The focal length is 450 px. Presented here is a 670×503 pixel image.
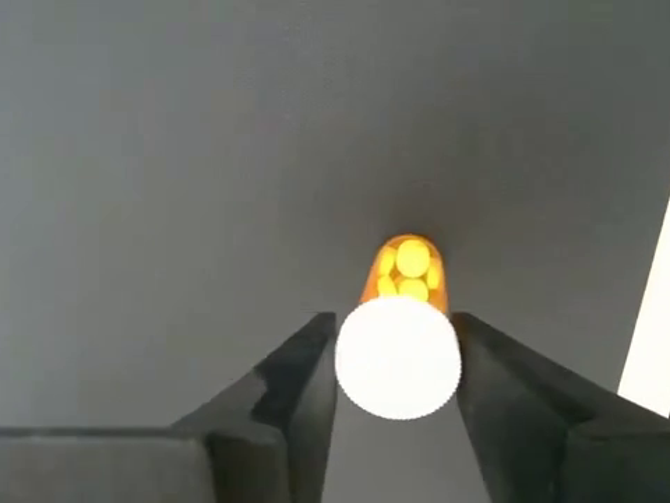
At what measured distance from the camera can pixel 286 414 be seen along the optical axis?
6.1 cm

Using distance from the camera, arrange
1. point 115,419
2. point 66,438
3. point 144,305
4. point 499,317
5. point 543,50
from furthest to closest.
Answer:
point 115,419
point 144,305
point 499,317
point 543,50
point 66,438

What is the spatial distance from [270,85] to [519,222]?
90 mm

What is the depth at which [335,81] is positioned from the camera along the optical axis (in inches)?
5.44

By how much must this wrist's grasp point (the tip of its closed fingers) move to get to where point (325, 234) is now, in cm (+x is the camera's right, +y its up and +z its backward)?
(-1.6, 2.6, -4.5)

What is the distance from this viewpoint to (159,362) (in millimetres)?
183

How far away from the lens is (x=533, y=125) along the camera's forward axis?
0.133m

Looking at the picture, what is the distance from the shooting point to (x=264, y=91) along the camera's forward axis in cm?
14.3

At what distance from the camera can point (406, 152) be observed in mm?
141

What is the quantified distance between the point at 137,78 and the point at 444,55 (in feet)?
0.319

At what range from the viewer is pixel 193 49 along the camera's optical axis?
142 mm

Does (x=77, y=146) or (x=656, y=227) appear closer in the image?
(x=656, y=227)

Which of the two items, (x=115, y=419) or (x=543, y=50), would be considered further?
(x=115, y=419)

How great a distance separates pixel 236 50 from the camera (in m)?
0.140

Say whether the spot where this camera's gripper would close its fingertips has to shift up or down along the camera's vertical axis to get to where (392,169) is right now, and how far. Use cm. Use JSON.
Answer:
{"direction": "up", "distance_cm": 4.6}

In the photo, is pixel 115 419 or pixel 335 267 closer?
pixel 335 267

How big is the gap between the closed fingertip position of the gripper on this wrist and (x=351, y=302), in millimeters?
53

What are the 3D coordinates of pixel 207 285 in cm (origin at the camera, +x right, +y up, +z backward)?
(-4.7, -1.3, -16.8)

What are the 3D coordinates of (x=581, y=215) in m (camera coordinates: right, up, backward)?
(0.077, 0.011, -0.138)

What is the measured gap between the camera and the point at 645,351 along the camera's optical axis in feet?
0.489

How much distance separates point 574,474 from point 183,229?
141 millimetres

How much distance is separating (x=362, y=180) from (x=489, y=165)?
40mm

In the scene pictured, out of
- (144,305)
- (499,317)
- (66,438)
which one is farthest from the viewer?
(144,305)

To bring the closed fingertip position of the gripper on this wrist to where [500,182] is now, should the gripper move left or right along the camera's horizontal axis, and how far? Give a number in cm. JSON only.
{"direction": "right", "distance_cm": 3.8}

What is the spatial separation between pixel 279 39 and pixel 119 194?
78 millimetres

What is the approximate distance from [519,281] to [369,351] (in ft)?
0.276

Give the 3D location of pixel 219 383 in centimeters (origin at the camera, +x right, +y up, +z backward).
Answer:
(-4.6, -5.3, -18.2)
